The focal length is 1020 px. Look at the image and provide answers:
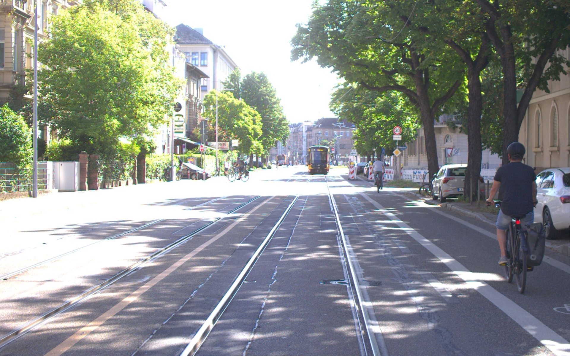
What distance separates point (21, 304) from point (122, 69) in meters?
39.9

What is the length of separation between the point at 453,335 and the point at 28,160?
2915cm

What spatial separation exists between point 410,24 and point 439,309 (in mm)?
26317

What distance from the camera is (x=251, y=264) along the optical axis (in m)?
15.3

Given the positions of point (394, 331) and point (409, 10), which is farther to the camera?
point (409, 10)

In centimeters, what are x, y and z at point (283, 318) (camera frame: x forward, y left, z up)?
(1014, 0, -143)

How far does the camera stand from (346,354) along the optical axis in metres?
8.21

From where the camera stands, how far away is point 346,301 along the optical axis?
37.0 feet

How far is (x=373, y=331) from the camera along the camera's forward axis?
9.48m

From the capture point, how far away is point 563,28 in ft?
91.8

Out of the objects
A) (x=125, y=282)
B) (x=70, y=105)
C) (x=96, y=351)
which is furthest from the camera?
(x=70, y=105)

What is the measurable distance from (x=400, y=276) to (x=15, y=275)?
520 centimetres

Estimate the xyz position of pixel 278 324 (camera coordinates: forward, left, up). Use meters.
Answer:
(9.75, 0.05, -1.42)

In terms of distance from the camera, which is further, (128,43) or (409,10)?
(128,43)

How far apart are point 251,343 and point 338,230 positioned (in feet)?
46.0

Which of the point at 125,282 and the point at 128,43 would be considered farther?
the point at 128,43

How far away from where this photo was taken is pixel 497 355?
818 cm

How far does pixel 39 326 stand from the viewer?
378 inches

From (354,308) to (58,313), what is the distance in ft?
10.0

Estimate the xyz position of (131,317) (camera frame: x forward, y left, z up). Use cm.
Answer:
(1004, 149, -141)

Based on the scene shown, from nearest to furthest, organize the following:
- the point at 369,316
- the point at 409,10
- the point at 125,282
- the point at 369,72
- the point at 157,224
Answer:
the point at 369,316 < the point at 125,282 < the point at 157,224 < the point at 409,10 < the point at 369,72

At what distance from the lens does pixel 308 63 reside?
164 ft

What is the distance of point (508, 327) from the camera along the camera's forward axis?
9560mm
